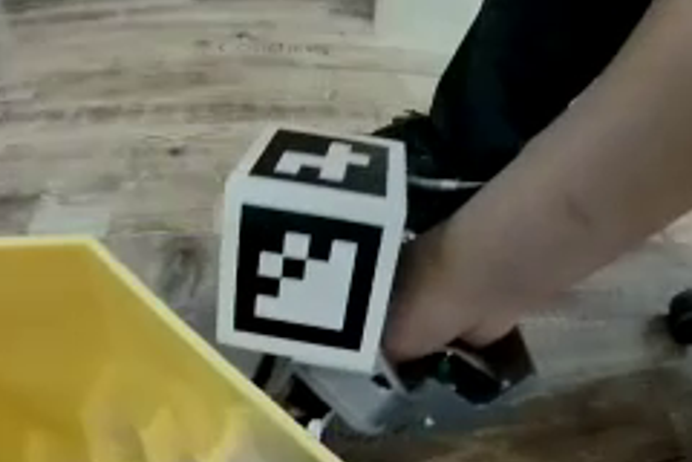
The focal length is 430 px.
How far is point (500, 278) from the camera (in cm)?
17.5
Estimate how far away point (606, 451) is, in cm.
39.0
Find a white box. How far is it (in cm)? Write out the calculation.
Pixel: (312, 235)
Opposite edges: (224, 236), (396, 257)
Span in the image = √((396 - 224)² + (257 - 236)²) = 173 px
True span ≈ 6.1 cm
Depth = focal length × true span / span in the image = 430 × 6.1 / 173 = 15.2 cm
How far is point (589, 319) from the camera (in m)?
0.481
